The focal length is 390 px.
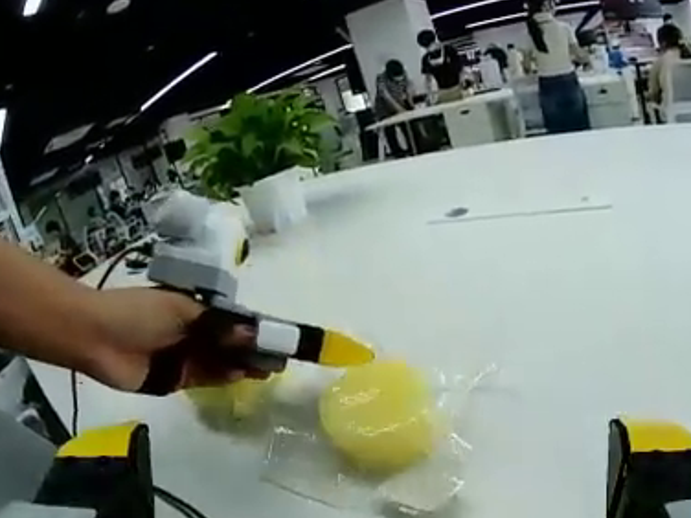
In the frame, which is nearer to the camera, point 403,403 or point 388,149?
point 403,403

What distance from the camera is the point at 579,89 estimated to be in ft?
7.193

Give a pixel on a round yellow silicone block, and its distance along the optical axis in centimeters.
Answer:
(383, 417), 23.1 centimeters

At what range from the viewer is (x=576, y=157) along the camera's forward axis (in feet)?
2.318

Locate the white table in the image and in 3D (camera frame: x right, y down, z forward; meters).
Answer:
(671, 283), at (0.309, 0.025, 0.272)

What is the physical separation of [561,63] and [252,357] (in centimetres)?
280.3

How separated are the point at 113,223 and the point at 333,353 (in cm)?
601.0

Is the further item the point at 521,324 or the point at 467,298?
the point at 467,298

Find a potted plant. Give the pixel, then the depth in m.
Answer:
(258,149), 0.793 m

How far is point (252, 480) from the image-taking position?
0.259m

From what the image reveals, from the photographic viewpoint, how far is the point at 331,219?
83.4 centimetres

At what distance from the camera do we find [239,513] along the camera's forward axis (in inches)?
9.09

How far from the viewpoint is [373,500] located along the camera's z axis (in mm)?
214

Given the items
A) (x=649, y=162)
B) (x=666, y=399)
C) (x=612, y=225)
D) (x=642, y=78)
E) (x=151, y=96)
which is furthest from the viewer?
(x=151, y=96)

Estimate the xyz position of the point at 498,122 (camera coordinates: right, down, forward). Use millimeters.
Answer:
(1306, -1190, 3005)

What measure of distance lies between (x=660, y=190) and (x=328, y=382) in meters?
0.550

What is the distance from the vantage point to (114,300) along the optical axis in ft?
0.765

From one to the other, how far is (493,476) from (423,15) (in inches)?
255.11

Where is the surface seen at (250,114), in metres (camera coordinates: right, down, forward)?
(-0.208, -0.309, 0.779)

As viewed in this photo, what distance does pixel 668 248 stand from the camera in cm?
31.9
